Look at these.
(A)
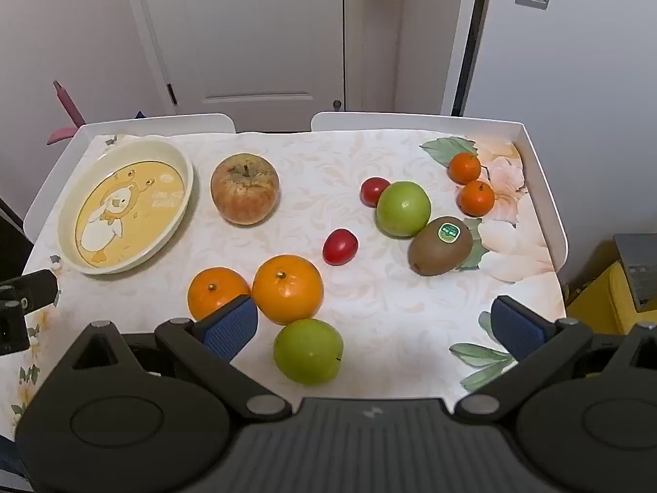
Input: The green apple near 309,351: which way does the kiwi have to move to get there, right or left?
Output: Left.
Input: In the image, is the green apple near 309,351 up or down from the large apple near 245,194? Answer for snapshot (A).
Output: Down.
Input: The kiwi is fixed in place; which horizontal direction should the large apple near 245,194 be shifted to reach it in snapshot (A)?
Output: Right.
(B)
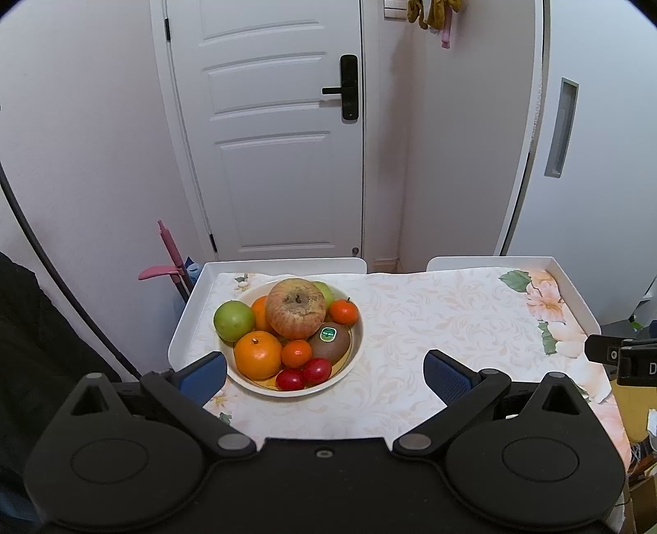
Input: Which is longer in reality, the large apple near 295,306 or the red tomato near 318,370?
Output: The large apple.
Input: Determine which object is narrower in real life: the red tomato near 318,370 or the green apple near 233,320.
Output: The red tomato.
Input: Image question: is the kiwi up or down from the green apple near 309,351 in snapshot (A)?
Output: Up.
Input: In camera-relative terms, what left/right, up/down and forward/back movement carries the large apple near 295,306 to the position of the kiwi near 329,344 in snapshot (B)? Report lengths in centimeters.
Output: 3.8 centimeters to the right, 4.6 centimeters down, 2.3 centimeters forward.
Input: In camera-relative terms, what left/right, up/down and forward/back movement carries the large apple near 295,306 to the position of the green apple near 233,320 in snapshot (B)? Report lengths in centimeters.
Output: 7.9 centimeters to the left, 1.8 centimeters down, 2.4 centimeters forward.
